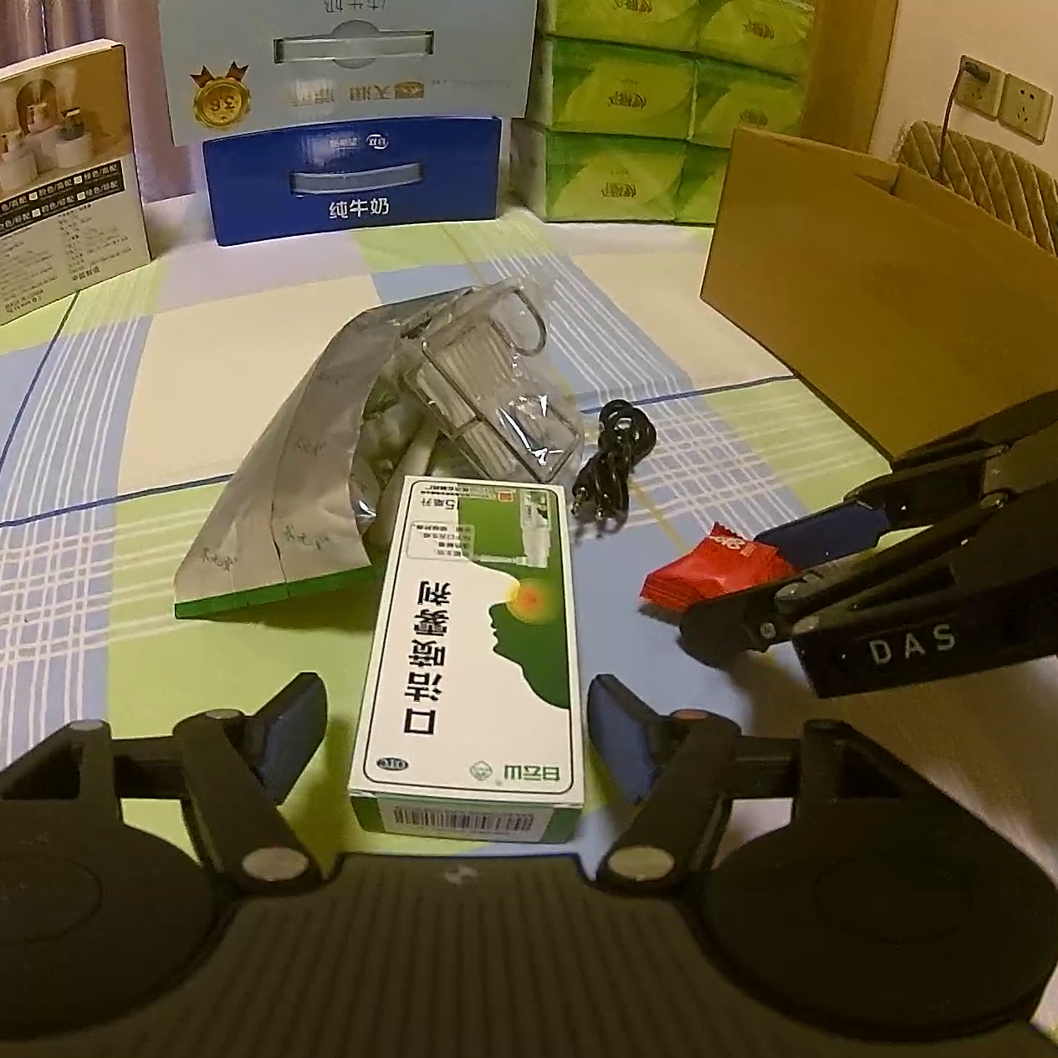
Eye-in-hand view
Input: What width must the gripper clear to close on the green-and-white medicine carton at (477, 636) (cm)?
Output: About 5.5 cm
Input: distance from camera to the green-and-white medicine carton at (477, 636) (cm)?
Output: About 16.7 cm
